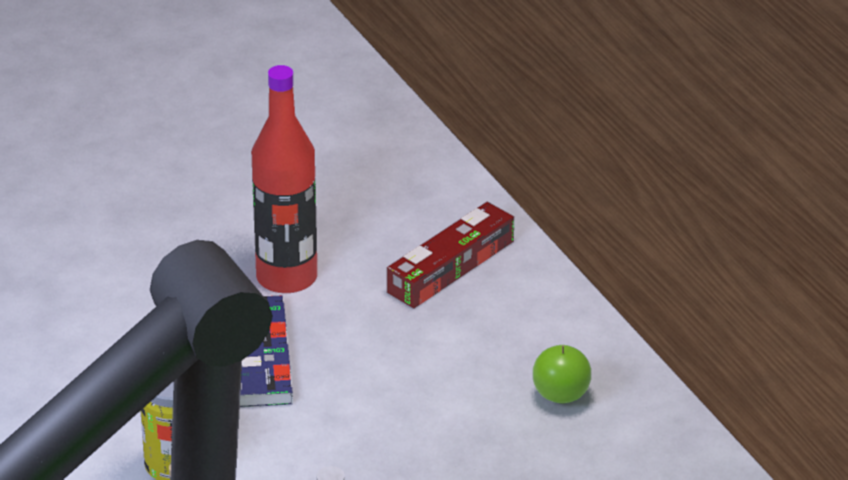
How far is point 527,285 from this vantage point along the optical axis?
3.634m

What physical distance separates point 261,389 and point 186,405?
18.98 inches

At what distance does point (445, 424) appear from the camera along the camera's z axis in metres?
3.430

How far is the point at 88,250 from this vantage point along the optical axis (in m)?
3.685

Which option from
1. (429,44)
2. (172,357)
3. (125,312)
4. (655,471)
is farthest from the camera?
(429,44)

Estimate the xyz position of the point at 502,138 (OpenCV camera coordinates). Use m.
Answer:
(0.140, -0.181, 5.289)

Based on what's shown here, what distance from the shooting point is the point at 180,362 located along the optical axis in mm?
2888

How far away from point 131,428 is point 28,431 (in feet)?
1.919

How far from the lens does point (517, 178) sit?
5.195 m

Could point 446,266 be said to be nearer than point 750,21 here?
Yes

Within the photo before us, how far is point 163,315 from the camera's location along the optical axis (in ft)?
9.484

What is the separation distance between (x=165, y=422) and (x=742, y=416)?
63.90 inches

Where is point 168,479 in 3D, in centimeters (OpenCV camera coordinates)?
(-28.7, 26.9, 333.6)

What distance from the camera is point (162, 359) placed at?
9.436ft

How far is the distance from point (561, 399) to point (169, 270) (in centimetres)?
67.6

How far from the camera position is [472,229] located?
365.3 centimetres
